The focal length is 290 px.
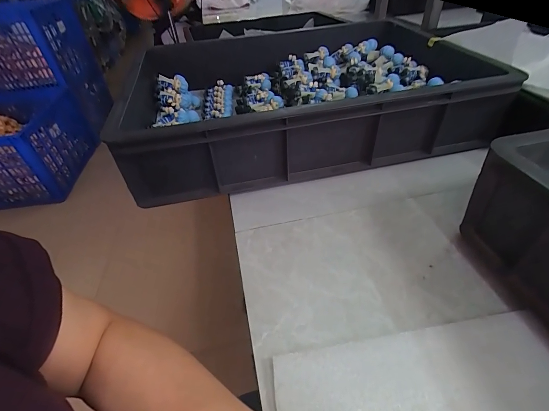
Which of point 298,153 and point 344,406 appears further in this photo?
point 298,153

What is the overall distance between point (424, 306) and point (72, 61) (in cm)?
247.8

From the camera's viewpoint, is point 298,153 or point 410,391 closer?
point 410,391

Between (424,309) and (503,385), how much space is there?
0.080 meters

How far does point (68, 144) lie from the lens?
1.834 metres

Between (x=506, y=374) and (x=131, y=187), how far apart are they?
0.447 meters

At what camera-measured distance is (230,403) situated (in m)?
0.224

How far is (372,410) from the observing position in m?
0.234

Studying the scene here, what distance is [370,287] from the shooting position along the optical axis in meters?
0.321

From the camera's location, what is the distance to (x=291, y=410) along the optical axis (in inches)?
9.29

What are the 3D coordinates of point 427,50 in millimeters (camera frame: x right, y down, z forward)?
(307, -311, 588)

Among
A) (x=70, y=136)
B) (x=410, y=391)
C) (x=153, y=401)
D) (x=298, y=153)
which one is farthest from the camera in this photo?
(x=70, y=136)

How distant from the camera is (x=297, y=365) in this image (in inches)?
10.15

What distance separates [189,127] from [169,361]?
251mm

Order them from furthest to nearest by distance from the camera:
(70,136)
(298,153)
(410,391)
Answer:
1. (70,136)
2. (298,153)
3. (410,391)

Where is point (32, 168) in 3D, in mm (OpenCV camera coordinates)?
(-1310, -200, 1593)

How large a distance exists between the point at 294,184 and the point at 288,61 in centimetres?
35.4

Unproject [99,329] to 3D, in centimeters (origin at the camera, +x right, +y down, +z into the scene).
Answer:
(-15.3, 10.8, 25.7)

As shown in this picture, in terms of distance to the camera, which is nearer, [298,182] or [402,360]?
[402,360]

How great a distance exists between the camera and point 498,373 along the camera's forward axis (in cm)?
25.2

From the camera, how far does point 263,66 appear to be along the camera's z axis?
72.9 cm

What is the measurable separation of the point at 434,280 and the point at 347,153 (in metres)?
0.213

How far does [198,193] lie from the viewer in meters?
0.425
